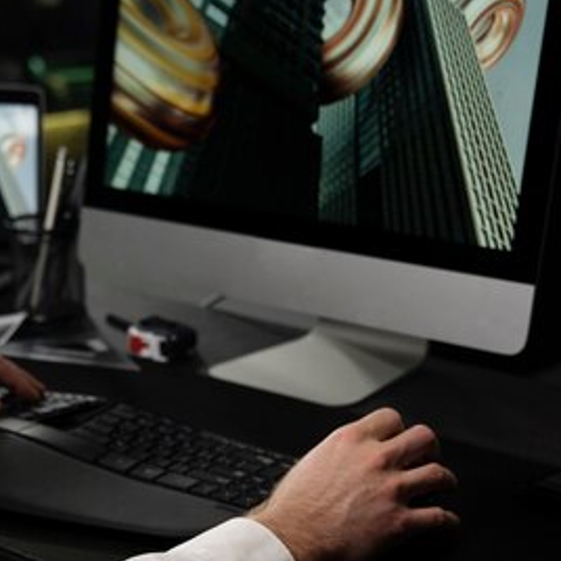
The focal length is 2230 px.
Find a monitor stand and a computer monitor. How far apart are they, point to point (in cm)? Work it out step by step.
Monitor stand: pixel (327, 363), depth ≈ 224.3 cm
Computer monitor: pixel (338, 105), depth ≈ 216.7 cm
Offset in the image plane ≈ 24.8 cm
Depth offset = 224.3 − 216.7 = 7.6 cm
Straight-line distance = √(offset in the image plane² + depth offset²) = √(24.8² + 7.6²) = 25.9 cm
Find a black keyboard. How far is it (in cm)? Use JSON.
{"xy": [86, 467], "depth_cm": 191.4}
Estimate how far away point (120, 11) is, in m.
2.335
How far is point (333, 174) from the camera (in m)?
2.174
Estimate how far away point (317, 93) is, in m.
2.182
